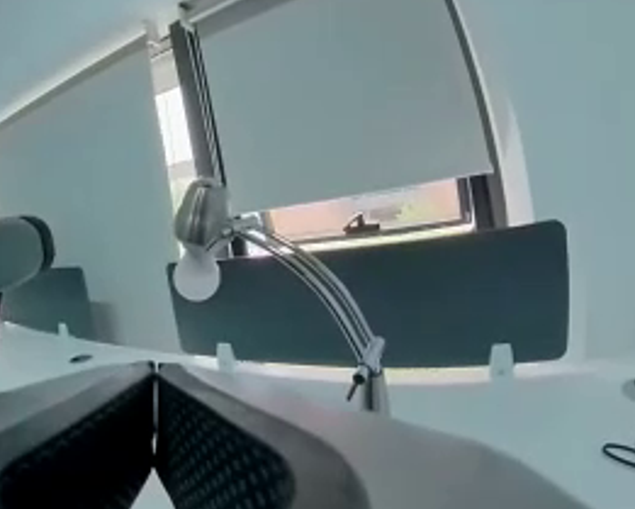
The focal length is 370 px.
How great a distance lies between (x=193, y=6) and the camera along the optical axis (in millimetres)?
932

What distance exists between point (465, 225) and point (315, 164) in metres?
0.56

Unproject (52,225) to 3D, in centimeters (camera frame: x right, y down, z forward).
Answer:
(-105.6, -9.1, 122.7)

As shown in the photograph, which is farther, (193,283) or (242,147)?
(242,147)

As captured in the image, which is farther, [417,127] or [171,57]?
[171,57]

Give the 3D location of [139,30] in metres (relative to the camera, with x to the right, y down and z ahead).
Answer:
(-0.536, -0.740, 0.968)

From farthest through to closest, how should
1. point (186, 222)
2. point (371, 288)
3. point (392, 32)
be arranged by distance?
point (392, 32) → point (371, 288) → point (186, 222)

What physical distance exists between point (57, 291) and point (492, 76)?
136.4 cm

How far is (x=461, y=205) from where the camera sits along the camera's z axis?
1.24m

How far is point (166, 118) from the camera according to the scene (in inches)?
41.36

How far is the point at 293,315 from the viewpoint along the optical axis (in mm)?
792

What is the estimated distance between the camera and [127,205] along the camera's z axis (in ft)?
3.60

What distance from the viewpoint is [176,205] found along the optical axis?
1.06 meters

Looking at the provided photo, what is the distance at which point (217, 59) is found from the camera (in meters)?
0.97

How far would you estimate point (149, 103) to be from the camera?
1.01 metres

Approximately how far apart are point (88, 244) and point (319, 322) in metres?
0.94

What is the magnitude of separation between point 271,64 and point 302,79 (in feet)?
0.34

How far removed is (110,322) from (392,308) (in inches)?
39.90

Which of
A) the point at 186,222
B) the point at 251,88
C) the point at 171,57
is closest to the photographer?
the point at 186,222

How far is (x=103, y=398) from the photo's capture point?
0.09 m

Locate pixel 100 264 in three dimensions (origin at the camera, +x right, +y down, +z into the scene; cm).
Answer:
(-76.5, 5.7, 117.9)

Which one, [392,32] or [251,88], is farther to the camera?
[251,88]

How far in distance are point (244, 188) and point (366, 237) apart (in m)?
0.48
